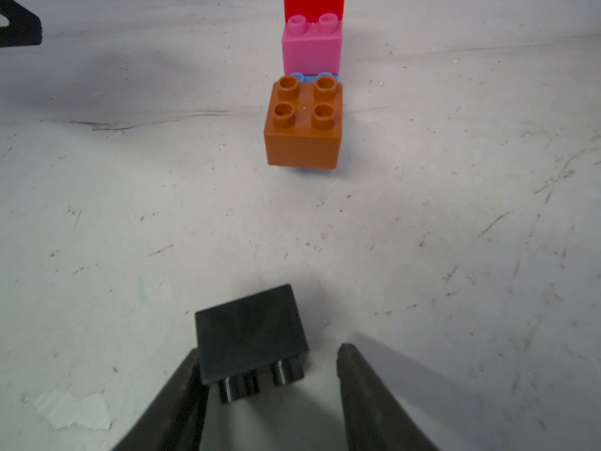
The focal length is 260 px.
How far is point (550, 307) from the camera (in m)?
0.101
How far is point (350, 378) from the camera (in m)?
0.082
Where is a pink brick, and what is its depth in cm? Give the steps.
Location: (312, 42)
Edges: (282, 44), (341, 43)
Span in the image = sqrt((341 - 282)**2 + (44 - 43)**2) = 59 px
Real span ~ 3.1 cm
Distance = focal length * real span / span in the image = 260 * 3.1 / 59 = 13.7 cm
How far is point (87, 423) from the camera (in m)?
0.098
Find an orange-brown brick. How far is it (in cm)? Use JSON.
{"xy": [305, 112], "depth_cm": 11.1}
